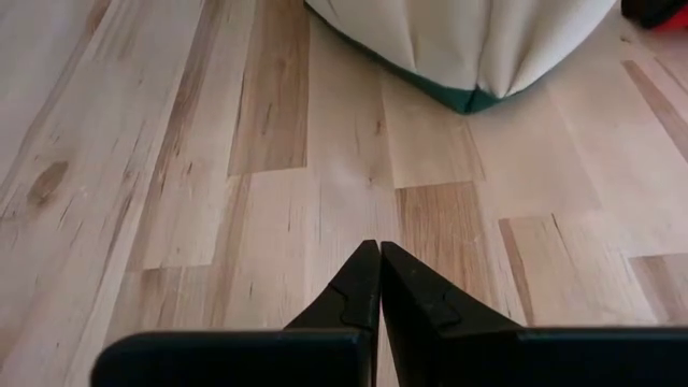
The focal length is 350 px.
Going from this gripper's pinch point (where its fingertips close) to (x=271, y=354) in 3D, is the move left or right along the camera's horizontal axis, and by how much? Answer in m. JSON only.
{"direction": "left", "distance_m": 0.018}

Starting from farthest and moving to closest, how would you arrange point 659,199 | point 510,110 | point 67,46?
point 67,46
point 510,110
point 659,199

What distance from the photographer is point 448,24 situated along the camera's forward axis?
155mm

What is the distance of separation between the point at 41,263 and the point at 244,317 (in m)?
0.114

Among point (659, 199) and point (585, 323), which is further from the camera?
point (659, 199)

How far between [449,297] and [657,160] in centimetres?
15.7

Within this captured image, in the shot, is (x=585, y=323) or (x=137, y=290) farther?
(x=137, y=290)

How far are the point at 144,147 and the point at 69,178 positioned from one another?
0.045 m

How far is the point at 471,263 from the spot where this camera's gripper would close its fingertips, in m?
0.056

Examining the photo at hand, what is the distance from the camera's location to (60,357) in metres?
0.147

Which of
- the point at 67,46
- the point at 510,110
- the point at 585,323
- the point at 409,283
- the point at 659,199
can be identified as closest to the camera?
the point at 409,283

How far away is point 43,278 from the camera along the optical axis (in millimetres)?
167

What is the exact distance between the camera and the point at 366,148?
0.184 metres

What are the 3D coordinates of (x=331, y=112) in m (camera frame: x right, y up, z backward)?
(-0.011, 0.047, -0.200)

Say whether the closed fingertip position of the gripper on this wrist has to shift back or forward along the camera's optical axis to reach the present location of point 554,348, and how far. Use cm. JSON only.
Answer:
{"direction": "back", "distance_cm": 7.4}

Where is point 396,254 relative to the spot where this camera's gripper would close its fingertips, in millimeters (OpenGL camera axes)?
(2, 2, 16)

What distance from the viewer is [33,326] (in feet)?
0.509

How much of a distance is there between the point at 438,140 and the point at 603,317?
0.103 metres

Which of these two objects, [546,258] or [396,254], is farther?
[546,258]

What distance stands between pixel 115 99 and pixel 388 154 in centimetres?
18.9

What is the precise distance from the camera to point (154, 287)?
0.158 metres

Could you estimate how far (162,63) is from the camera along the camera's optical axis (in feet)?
0.802

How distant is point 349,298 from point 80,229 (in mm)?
180

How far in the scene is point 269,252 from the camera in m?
0.160

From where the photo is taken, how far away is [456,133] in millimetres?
182

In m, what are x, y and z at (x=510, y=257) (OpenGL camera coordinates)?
(0.067, -0.027, -0.145)

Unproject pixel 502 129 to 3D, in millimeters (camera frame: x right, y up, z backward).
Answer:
(79, 33, -180)
